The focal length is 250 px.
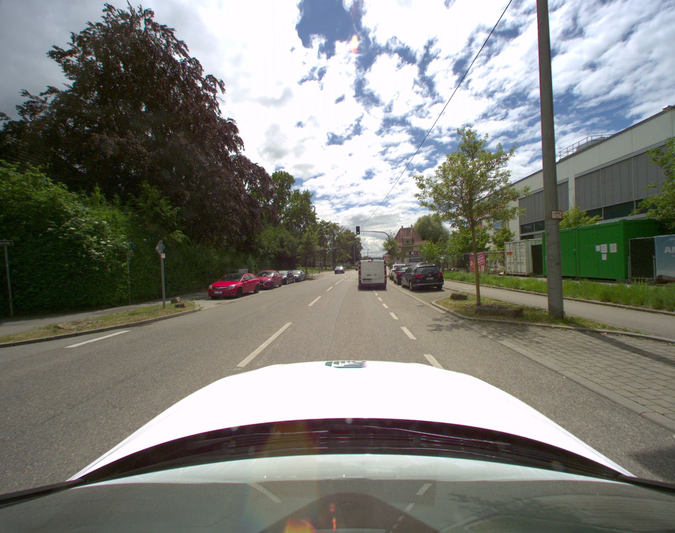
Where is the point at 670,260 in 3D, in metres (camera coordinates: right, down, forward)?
(13.24, -0.19, 10.17)

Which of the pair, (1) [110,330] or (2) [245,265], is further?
(2) [245,265]

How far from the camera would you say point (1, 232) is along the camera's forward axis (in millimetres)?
9430

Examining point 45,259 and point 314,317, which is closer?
point 314,317

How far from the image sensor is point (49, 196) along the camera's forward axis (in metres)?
10.0

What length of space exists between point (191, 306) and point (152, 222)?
7120mm

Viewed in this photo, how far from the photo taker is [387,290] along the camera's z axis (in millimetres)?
15850

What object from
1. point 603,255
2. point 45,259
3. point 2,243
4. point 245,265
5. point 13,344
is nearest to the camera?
point 13,344

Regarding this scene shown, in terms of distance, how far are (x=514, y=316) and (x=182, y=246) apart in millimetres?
17858

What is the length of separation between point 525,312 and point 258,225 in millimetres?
26218

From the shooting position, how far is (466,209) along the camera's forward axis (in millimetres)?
8765

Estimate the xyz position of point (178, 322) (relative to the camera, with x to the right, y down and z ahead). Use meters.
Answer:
(-5.07, 1.75, 7.81)

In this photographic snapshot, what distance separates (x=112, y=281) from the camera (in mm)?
11487

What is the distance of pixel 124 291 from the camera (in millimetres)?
12024

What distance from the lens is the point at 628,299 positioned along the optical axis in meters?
6.95

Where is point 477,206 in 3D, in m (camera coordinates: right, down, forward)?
(4.72, -2.01, 8.83)

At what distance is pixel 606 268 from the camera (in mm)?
12725

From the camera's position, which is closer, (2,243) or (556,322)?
(556,322)

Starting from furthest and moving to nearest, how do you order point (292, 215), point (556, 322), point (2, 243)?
1. point (292, 215)
2. point (2, 243)
3. point (556, 322)

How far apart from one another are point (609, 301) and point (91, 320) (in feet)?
50.6

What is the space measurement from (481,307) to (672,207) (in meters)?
12.7

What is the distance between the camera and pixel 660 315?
19.0 feet

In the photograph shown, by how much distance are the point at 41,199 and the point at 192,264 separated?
7.89 meters
